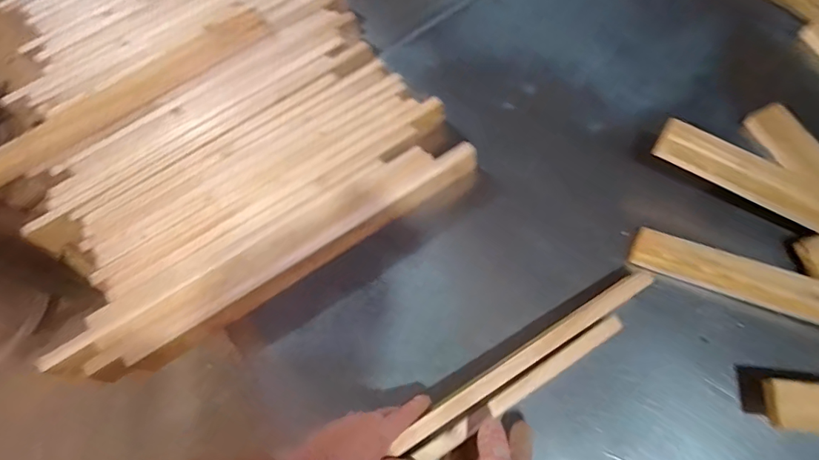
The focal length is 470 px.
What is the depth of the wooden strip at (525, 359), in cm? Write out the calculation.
Edges: (389, 456), (649, 272)
Physical size ≈ 37.3 cm
Size in the image = √((649 − 389)² + (456 − 272)²) = 319 px
Depth = focal length × physical size / size in the image = 470 × 37.3 / 319 = 55.0 cm
